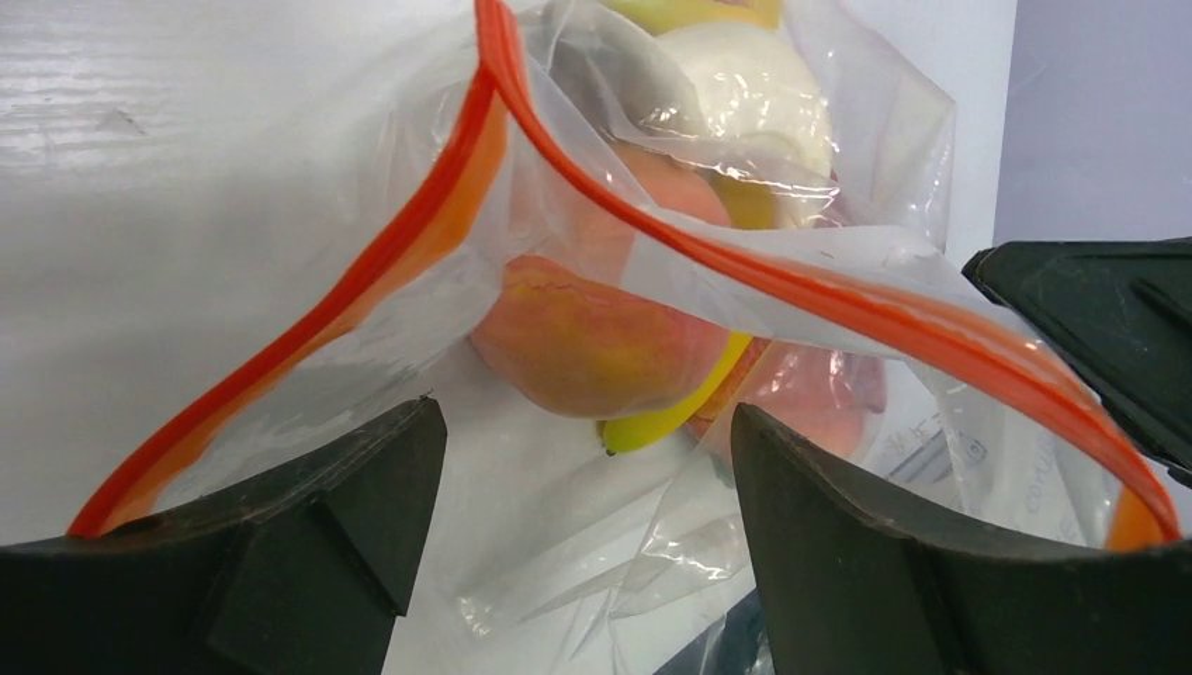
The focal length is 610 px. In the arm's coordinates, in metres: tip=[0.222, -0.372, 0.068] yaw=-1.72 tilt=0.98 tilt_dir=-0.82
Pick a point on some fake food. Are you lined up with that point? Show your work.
Fake food: at (591, 345)
Where the gripper would land, going straight down: (466, 372)
Gap right in the picture ≈ 0.009 m
Gap up in the picture ≈ 0.014 m
Picture right, in the arm's axes = (cos(yaw), sin(yaw)) = (cos(-1.72), sin(-1.72)) = (-0.149, -0.989)
Picture up, in the arm's axes = (-sin(yaw), cos(yaw)) = (0.989, -0.149)
Move = gap right × picture right + gap up × picture up = 0.009 × (-0.149, -0.989) + 0.014 × (0.989, -0.149) = (0.013, -0.011) m
Goal = tip + move = (0.222, -0.372) + (0.013, -0.011) = (0.235, -0.383) m
Distance to move = √(0.013² + (-0.011)²) = 0.017 m
Lined up (within 0.02 m)? 0.017 < 0.02, so yes
